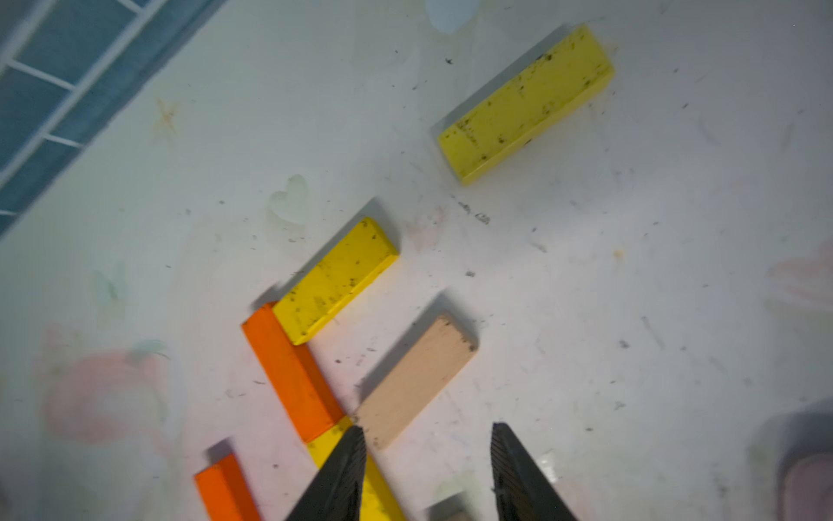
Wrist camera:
The yellow block seen at (x=571, y=73) lies roughly eighteen centimetres from the fingertips.
For the fingertips to be even with the yellow bar seen at (x=383, y=505), the arm must advance four centimetres.
The lateral and vertical move bringing the gripper in line with the yellow bar seen at (x=383, y=505) is two centimetres to the left and twelve centimetres down.
The left/right displacement of the orange bar seen at (x=287, y=362) relative to the tool tip is nine centimetres to the left.
